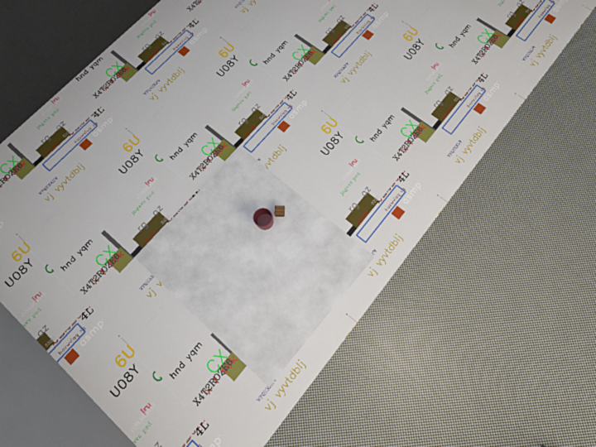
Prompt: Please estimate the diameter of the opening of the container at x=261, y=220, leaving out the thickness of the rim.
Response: 1.7 in

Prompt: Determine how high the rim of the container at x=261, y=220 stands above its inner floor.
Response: 1.7 in

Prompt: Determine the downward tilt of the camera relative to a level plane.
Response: 78 degrees

